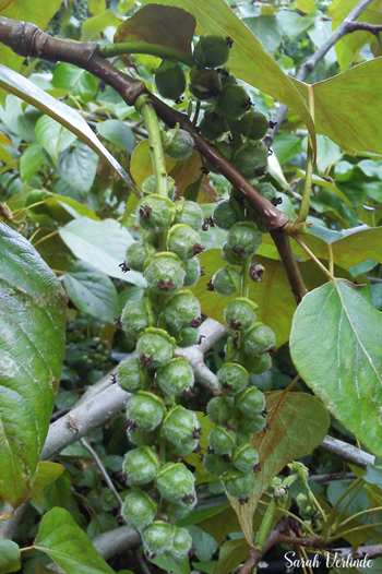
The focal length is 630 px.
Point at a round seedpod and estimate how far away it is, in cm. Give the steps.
Position in the image: (165, 274)
Opposite edges: (163, 294), (166, 251)
Apparent size = √((166 - 163)² + (294 - 251)²) = 43 px
Actual size ≈ 1.1 cm
Depth = focal length × actual size / apparent size = 630 × 1.1 / 43 = 16.1 cm
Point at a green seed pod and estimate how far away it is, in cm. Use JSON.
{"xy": [180, 426], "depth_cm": 16.2}
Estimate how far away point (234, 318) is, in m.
0.189
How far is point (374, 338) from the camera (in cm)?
19.8
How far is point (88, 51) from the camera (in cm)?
20.2
